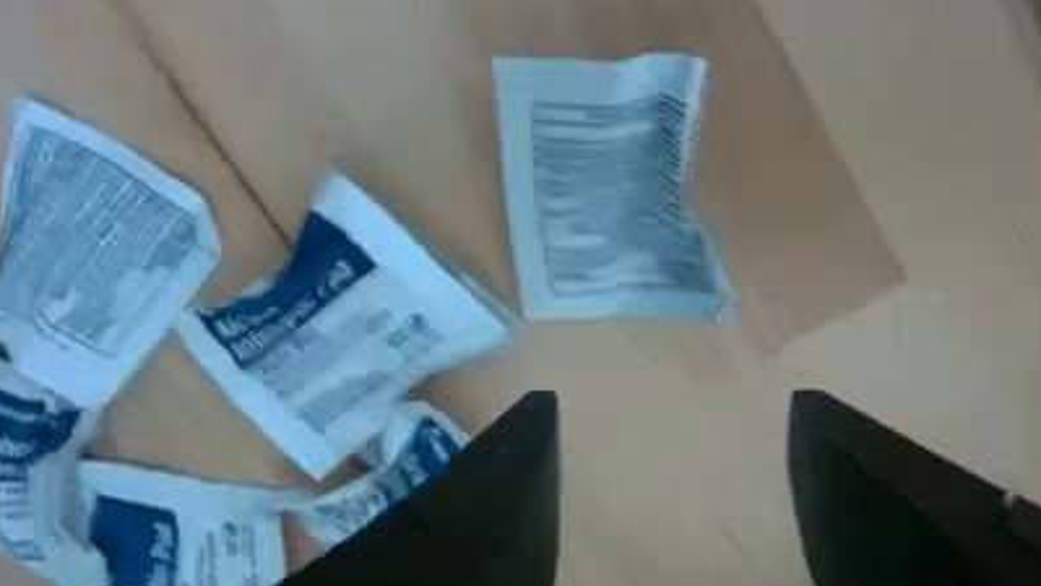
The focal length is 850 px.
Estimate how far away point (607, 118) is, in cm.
14.4
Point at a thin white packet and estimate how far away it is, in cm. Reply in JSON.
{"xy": [110, 246], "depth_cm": 15.6}
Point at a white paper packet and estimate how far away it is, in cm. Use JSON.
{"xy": [186, 532], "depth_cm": 17.9}
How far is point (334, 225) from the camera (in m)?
0.145
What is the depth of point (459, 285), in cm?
15.2
